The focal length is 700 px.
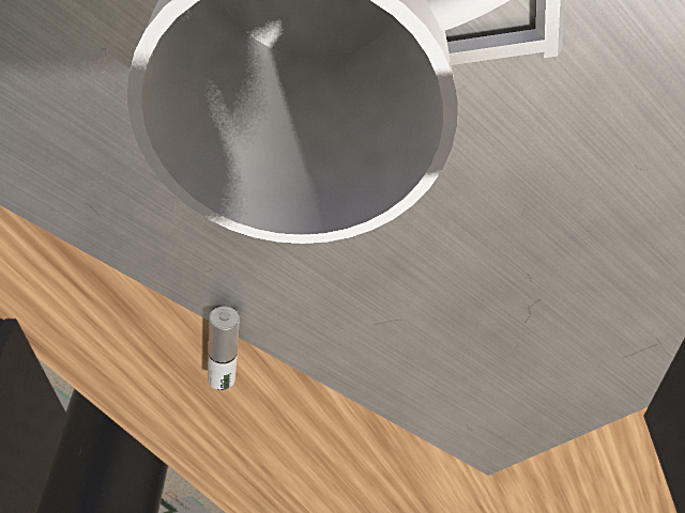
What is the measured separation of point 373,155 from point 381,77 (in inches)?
1.44

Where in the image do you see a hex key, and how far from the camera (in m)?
(516, 42), 0.228 m

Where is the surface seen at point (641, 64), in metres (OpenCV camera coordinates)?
(0.102, -0.066, 0.240)

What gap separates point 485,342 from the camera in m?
0.349

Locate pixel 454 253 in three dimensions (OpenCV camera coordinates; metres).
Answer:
(0.049, -0.001, 0.306)

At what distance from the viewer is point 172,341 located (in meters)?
0.354

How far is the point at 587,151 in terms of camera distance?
10.48 inches

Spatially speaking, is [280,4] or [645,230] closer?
[280,4]

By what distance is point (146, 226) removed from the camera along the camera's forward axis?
298mm

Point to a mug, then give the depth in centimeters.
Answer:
(298, 109), 21.4 centimeters

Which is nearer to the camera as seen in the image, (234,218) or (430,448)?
(234,218)

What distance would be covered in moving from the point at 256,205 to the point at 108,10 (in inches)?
3.99

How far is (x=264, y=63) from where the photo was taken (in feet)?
0.741

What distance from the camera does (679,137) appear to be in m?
0.261

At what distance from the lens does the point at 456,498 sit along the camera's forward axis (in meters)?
0.467

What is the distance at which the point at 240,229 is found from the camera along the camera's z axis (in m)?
0.173

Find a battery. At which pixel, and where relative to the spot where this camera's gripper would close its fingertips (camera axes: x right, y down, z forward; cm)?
[223, 347], offset (-5.8, 2.7, 23.2)

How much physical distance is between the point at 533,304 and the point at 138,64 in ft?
0.773

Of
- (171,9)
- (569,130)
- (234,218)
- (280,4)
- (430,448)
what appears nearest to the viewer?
(171,9)

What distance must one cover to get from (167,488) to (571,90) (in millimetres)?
2045
